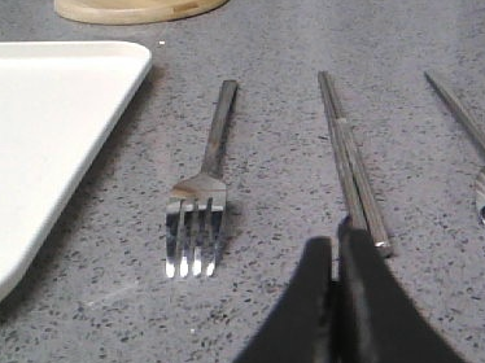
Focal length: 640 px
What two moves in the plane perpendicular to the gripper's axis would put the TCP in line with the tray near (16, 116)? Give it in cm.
left by 18.1, then down by 6.2
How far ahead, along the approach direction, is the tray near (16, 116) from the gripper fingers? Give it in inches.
9.5
